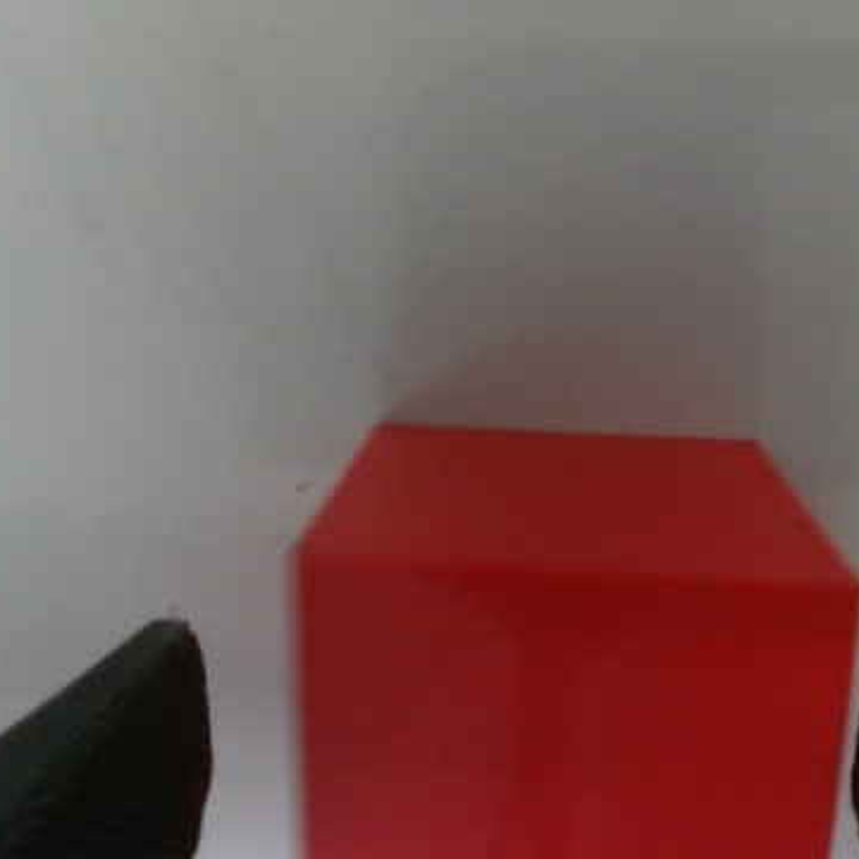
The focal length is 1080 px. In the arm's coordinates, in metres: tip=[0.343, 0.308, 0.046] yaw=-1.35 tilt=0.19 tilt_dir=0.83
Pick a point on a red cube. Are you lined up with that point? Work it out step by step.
Red cube: at (576, 633)
Going straight down, the gripper lands at: (528, 715)
Offset right in the picture: about 0.004 m
Offset up in the picture: about 0.015 m
Picture right, in the arm's axes = (cos(yaw), sin(yaw)) = (cos(-1.35), sin(-1.35)) = (0.219, -0.976)
Picture up, in the arm's axes = (-sin(yaw), cos(yaw)) = (0.976, 0.219)
Move = offset right * picture right + offset up * picture up = 0.004 * (0.219, -0.976) + 0.015 * (0.976, 0.219) = (0.016, -0.001) m
New position = tip + move = (0.343, 0.308) + (0.016, -0.001) = (0.359, 0.307) m
Distance to move = sqrt(0.016^2 + (-0.001)^2) = 0.016 m
Lined up (within 0.02 m)? 0.016 < 0.02, so yes
